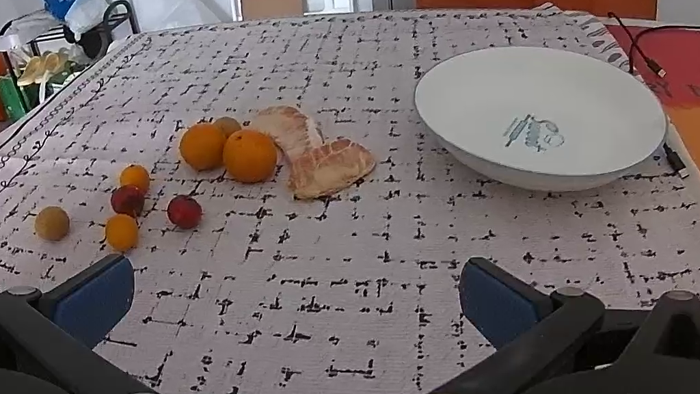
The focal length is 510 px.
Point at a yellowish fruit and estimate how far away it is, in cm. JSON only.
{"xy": [202, 144], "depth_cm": 40.0}
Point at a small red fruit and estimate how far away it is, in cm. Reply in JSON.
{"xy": [182, 212], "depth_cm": 34.3}
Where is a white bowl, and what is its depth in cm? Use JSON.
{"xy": [543, 120], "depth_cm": 39.6}
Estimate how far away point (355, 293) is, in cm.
28.0
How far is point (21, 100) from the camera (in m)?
2.173
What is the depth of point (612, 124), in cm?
36.1
